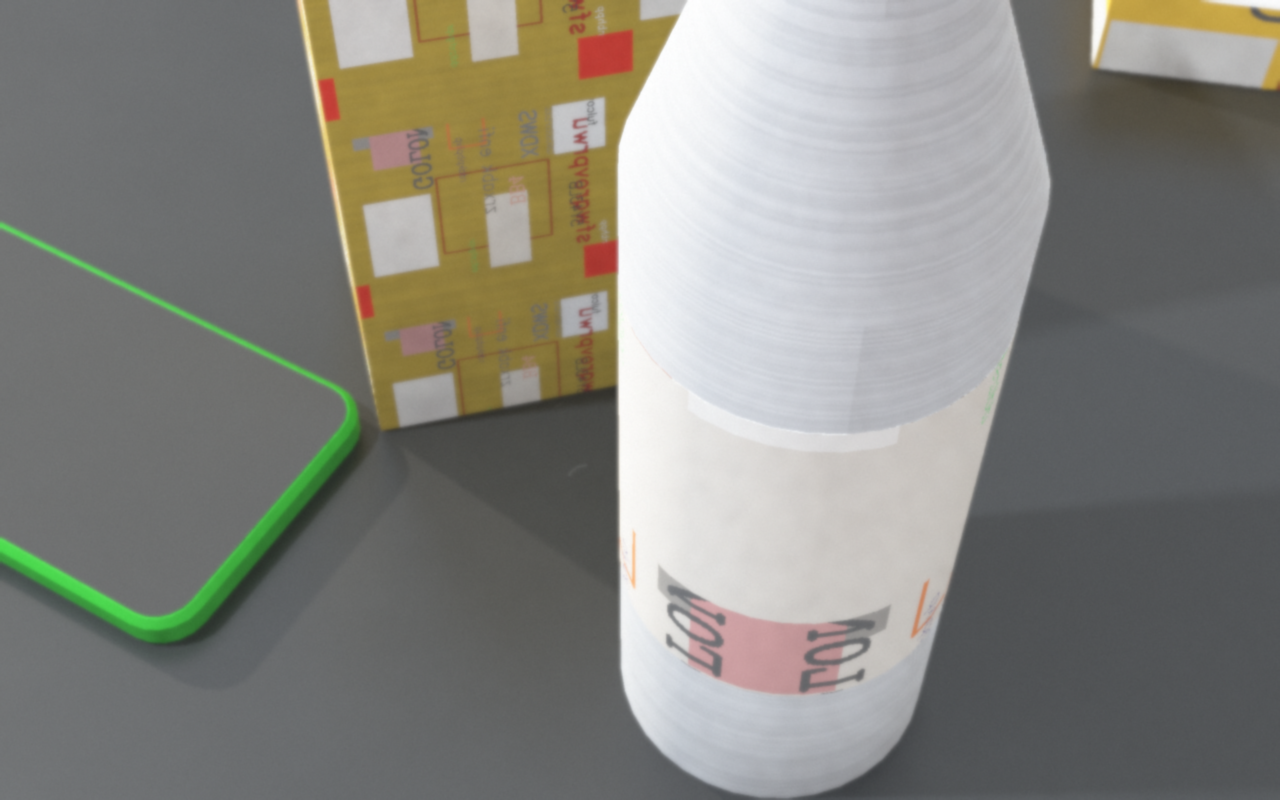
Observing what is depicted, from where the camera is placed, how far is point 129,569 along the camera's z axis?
35.7 centimetres

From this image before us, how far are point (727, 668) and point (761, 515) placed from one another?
4.8 centimetres

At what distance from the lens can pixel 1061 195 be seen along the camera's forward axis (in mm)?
436

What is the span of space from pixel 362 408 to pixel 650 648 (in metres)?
0.108

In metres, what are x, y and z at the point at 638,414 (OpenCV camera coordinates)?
(0.000, 0.002, 0.270)

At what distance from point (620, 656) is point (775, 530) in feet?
0.321

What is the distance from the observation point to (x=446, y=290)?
35.9 centimetres

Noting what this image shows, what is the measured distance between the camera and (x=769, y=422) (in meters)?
0.246

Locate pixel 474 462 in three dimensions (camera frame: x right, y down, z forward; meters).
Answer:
(-0.036, 0.014, 0.385)

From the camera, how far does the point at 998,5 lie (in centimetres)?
21.6

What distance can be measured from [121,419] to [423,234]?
87 millimetres

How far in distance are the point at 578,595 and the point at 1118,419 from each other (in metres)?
0.128

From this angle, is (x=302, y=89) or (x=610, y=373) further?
(x=302, y=89)

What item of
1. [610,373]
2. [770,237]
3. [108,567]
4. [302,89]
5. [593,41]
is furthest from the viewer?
[302,89]

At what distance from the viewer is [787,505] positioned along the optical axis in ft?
0.853

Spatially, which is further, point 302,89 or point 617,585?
point 302,89

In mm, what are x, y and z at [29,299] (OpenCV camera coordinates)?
(-139, -23, 402)

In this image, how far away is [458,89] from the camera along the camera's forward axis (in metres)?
0.319

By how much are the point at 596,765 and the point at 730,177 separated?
0.508 feet

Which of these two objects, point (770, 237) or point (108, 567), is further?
point (108, 567)

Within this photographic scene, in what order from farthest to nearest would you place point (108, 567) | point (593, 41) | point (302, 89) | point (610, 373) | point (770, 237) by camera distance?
point (302, 89) > point (610, 373) > point (108, 567) > point (593, 41) > point (770, 237)

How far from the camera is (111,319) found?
39.9 centimetres

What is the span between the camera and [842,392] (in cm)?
23.8
